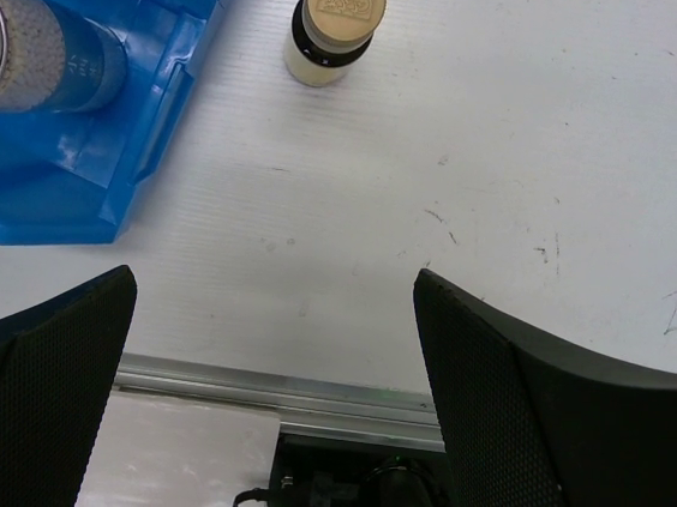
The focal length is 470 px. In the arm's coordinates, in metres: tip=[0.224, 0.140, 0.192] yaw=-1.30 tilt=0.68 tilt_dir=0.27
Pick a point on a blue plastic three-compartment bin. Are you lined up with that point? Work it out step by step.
Blue plastic three-compartment bin: pixel (24, 177)
Spot straight below the gripper: (284, 195)
Offset right in the picture ≈ -0.152 m
Offset up in the picture ≈ 0.017 m
Picture right, in the arm's axes = (cos(yaw), sin(yaw)) = (cos(-1.30), sin(-1.30)) = (0.267, -0.964)
Picture up, in the arm's axes = (-sin(yaw), cos(yaw)) = (0.964, 0.267)
Move = offset right × picture right + offset up × picture up = -0.152 × (0.267, -0.964) + 0.017 × (0.964, 0.267) = (-0.024, 0.151) m
Target = tip + move = (0.224, 0.140) + (-0.024, 0.151) = (0.200, 0.291) m
Distance to move = √((-0.024)² + 0.151²) = 0.153 m
Lined up (within 0.02 m)? 0.153 ≥ 0.02, so no
